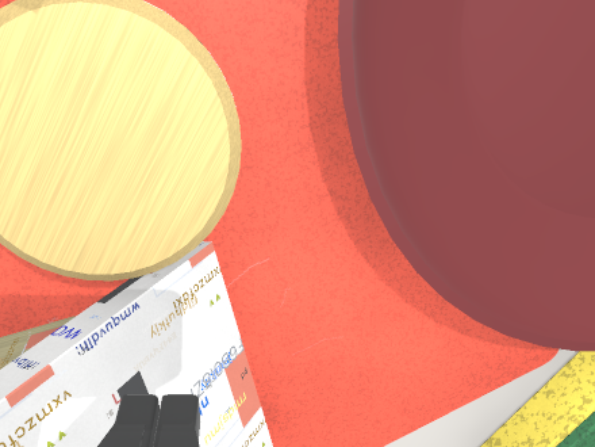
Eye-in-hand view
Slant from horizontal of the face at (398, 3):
23°
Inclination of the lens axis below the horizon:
67°
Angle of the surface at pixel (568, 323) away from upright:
56°
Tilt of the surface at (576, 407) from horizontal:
89°
